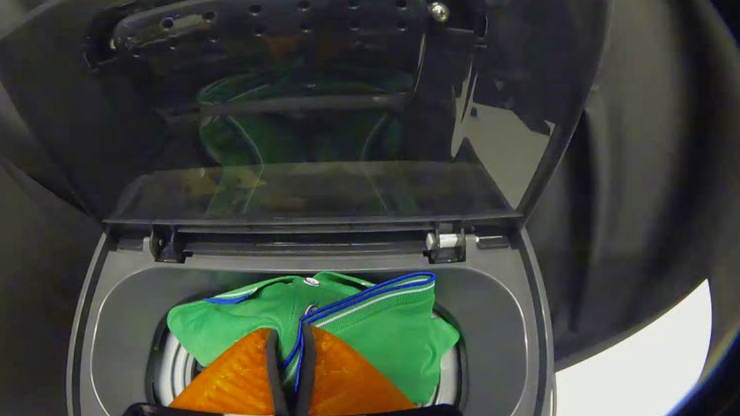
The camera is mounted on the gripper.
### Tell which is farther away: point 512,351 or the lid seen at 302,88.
point 512,351

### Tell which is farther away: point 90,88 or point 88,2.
point 90,88

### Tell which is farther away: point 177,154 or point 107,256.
point 107,256

